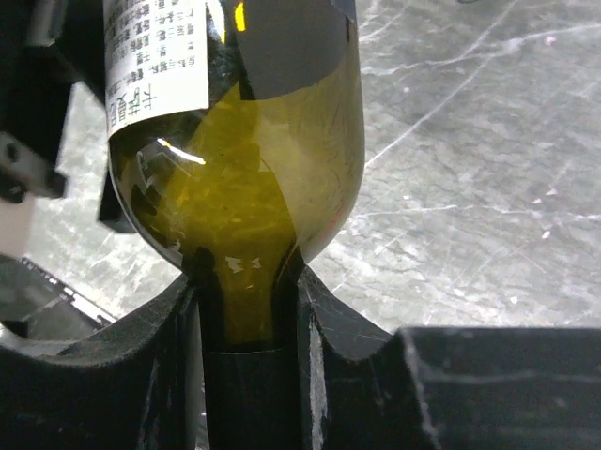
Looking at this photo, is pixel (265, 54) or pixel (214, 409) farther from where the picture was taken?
Pixel (214, 409)
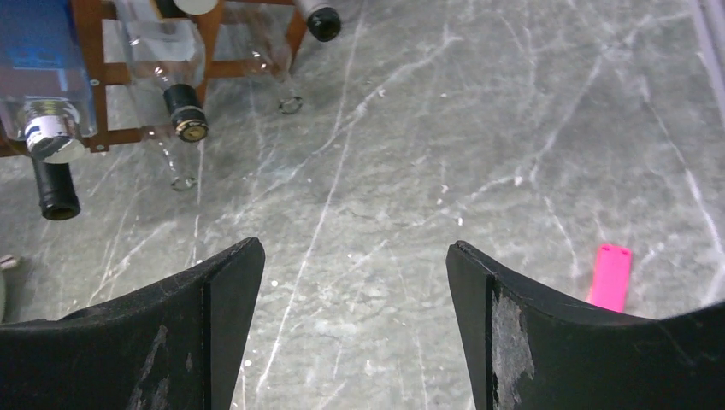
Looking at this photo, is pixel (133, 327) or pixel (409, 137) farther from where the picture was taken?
Pixel (409, 137)
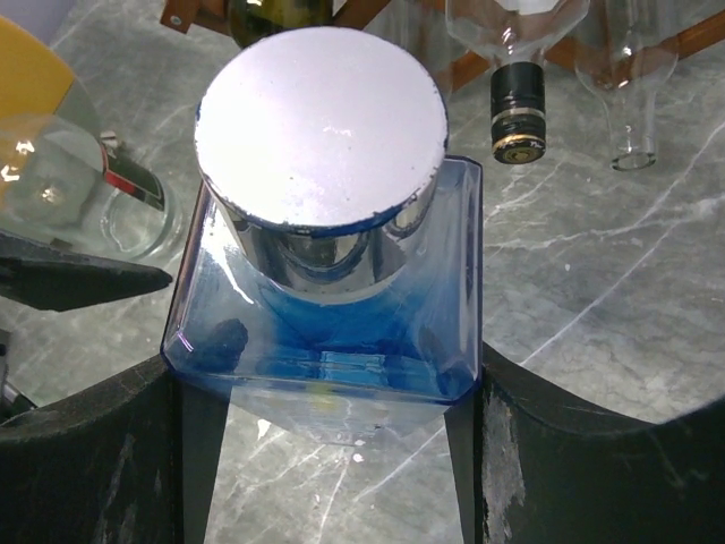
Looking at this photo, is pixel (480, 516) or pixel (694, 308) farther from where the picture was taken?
Pixel (694, 308)
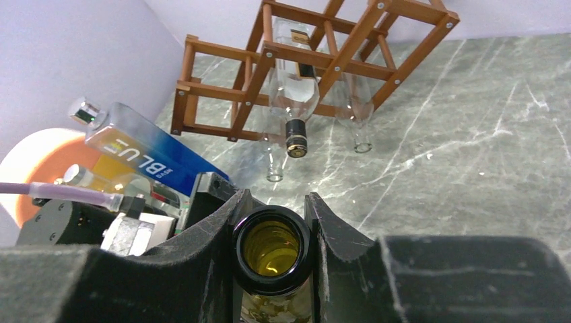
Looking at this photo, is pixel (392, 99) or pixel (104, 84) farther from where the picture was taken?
Pixel (104, 84)
